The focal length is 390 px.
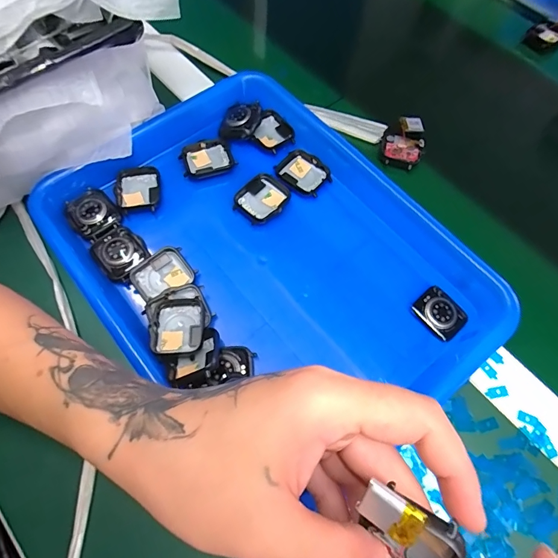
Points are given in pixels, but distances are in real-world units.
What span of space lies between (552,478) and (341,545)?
21.1cm

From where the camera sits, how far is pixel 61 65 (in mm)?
267

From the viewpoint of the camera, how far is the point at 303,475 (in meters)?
0.146

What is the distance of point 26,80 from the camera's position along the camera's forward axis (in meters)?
0.261

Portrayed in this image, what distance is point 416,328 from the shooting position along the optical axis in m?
0.311

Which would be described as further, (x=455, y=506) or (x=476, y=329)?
(x=476, y=329)

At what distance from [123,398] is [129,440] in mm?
19

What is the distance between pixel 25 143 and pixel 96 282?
12.0cm

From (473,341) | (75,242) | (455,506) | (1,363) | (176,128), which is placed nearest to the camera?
(455,506)

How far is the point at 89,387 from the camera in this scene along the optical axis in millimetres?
169

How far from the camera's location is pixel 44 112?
294 millimetres

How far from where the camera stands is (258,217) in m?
0.337

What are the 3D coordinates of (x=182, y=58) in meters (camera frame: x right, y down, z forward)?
(-0.108, -0.247, 0.439)

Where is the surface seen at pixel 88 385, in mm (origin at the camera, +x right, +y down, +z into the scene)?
(-82, 46, 169)

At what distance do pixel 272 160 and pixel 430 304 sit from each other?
0.188 m

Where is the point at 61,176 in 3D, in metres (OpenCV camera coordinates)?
(-0.183, -0.086, 0.329)

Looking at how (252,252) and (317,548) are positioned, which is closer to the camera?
(317,548)

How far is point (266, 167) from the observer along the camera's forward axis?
35.9cm

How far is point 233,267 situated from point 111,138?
0.158 metres

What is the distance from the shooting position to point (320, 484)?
0.182 metres

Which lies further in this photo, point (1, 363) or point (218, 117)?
point (218, 117)

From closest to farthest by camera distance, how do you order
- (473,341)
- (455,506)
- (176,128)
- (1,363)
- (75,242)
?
(455,506) < (1,363) < (473,341) < (75,242) < (176,128)

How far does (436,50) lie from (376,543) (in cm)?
245.6
